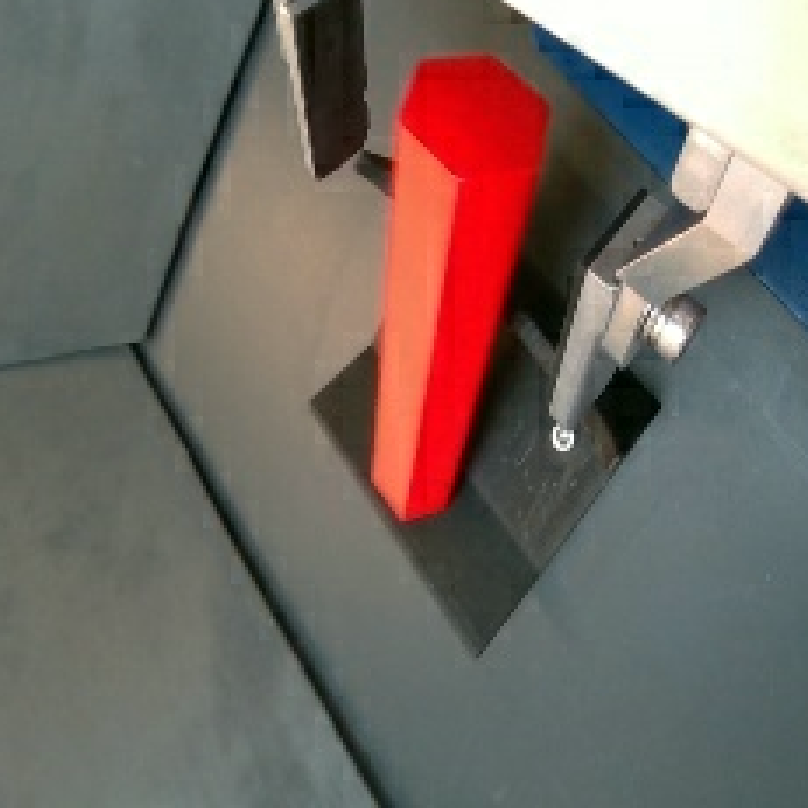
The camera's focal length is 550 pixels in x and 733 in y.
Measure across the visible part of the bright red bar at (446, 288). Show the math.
Real size ~ 3.7 cm
Edge pixels: (385, 278), (506, 298)
Size in pixels = sqrt((506 - 385)**2 + (298 - 278)**2) = 123 px
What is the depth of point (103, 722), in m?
0.32
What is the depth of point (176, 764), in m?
0.31
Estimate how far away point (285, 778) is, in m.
0.30
